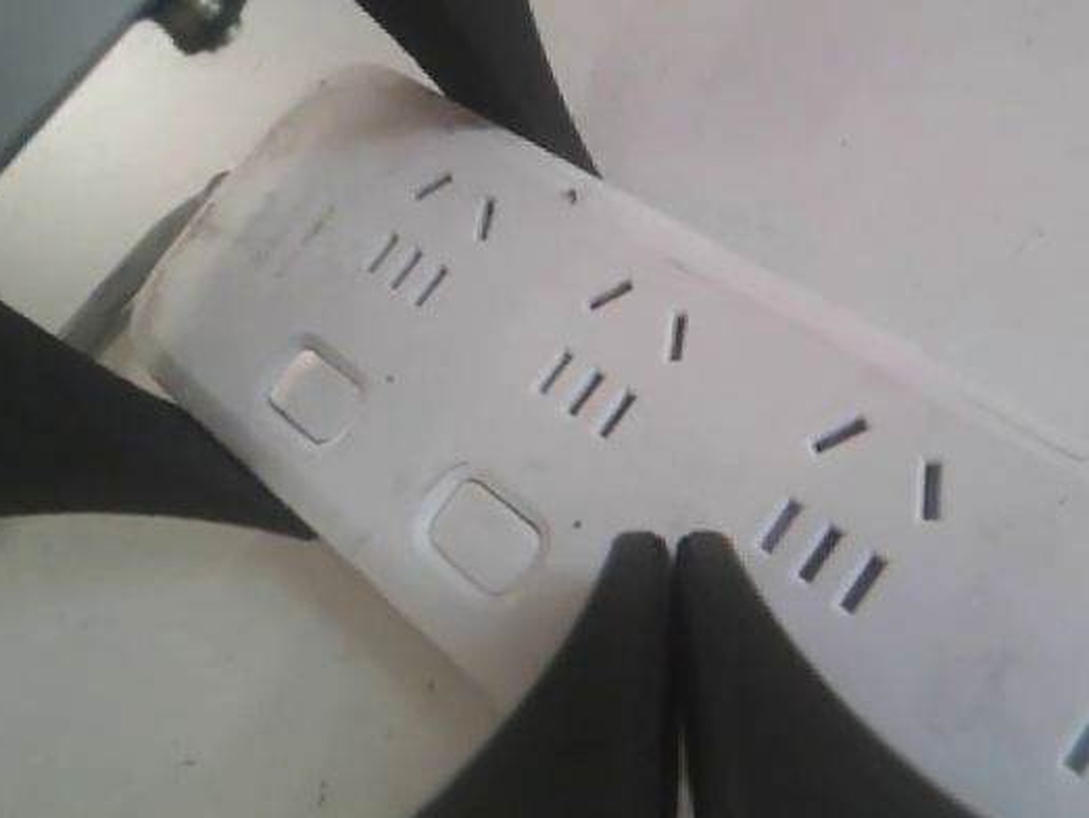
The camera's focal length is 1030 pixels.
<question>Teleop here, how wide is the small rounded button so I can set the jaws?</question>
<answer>The small rounded button measures 1.0 cm across.</answer>
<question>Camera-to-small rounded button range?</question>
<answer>The depth at the small rounded button is 13.0 cm.</answer>
